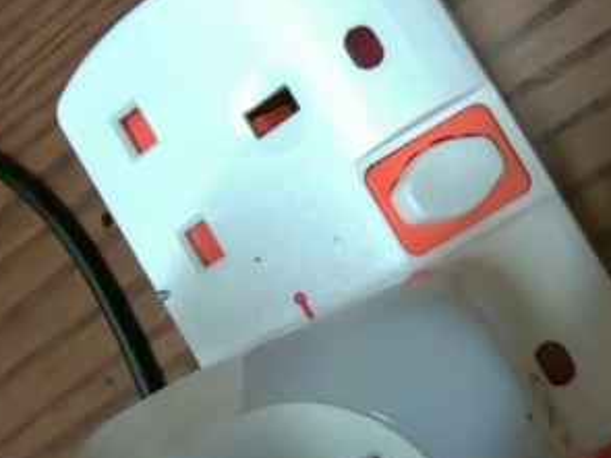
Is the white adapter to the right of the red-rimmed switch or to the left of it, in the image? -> Left
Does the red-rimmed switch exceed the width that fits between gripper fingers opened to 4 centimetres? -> No
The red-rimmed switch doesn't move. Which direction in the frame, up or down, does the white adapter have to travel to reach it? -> Up
